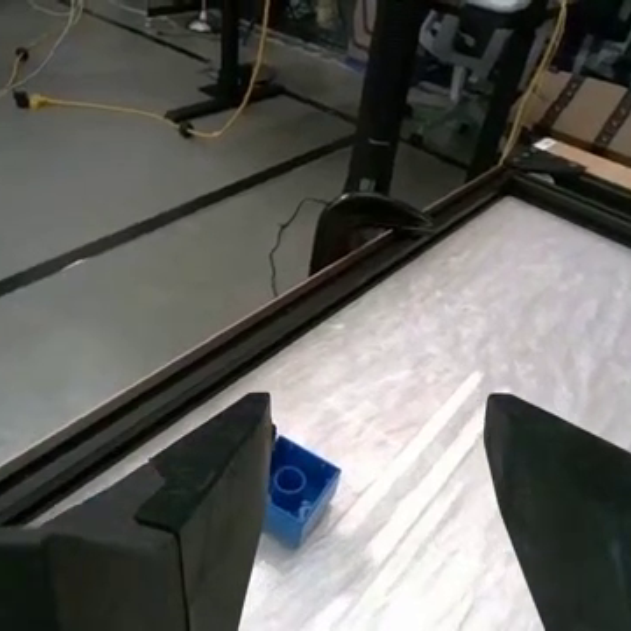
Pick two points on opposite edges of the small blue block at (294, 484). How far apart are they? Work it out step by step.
Real span: about 3.7 cm
Opposite edges: (269, 531), (311, 454)
Span in pixels = sqrt((311 - 269)^2 + (531 - 454)^2) = 88 px
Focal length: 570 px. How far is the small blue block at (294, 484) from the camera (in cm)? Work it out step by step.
Depth = focal length * real span / span in pixels = 570 * 3.7 / 88 = 24.0 cm
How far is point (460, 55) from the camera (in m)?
2.48
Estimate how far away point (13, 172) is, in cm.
216.2
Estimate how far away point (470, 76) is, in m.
2.63
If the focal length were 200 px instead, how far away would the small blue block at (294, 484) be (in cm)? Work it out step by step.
Depth = focal length * real span / span in pixels = 200 * 3.7 / 88 = 8.4 cm
